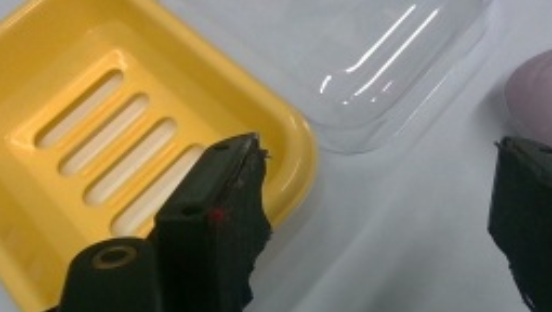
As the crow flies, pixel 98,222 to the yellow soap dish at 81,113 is 4.7 centimetres.
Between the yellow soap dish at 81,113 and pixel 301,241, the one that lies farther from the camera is the yellow soap dish at 81,113.
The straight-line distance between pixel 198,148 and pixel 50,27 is 7.4 centimetres.
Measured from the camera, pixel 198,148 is 17.9 centimetres away.
